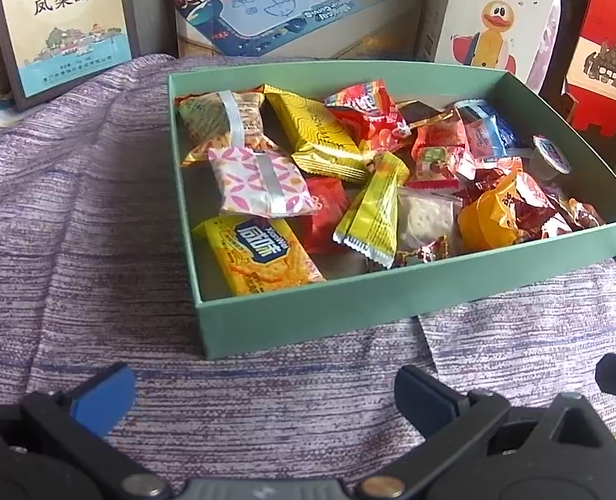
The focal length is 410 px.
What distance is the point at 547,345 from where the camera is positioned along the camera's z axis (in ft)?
0.81

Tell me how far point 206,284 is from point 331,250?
0.266 feet

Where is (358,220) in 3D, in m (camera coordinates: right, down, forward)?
(0.031, -0.018, 0.250)

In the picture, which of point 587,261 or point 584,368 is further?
point 587,261

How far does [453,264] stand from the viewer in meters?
0.21

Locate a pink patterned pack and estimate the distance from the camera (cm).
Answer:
(261,180), 26.3 cm

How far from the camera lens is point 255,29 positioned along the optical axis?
1.458 feet

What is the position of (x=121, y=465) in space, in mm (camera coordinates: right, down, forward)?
(-33, 39, 60)

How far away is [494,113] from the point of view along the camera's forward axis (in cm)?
41.0

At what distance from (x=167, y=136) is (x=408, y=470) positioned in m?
0.35

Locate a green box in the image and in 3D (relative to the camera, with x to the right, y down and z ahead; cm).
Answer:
[396,303], at (5.0, 3.0, 22.5)

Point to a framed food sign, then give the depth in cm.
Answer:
(60,5), 33.4 cm

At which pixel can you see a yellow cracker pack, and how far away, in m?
(258,257), 0.238 m

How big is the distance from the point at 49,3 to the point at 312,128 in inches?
13.24

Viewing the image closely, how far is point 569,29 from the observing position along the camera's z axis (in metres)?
0.68

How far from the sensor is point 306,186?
289mm

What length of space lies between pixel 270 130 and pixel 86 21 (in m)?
0.28

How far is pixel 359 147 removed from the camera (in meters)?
0.33

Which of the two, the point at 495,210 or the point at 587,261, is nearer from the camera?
the point at 495,210

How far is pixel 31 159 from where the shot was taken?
1.033 ft

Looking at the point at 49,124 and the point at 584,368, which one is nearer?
the point at 584,368
